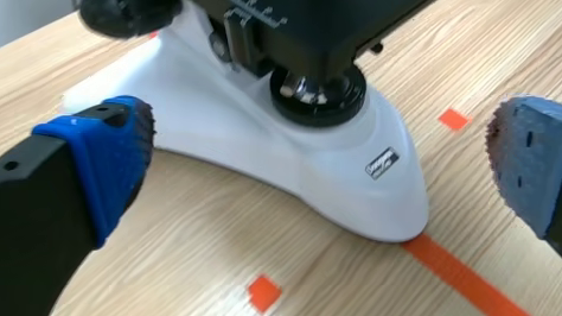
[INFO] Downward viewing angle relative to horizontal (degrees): 53
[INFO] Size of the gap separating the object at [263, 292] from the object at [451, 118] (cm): 19.7
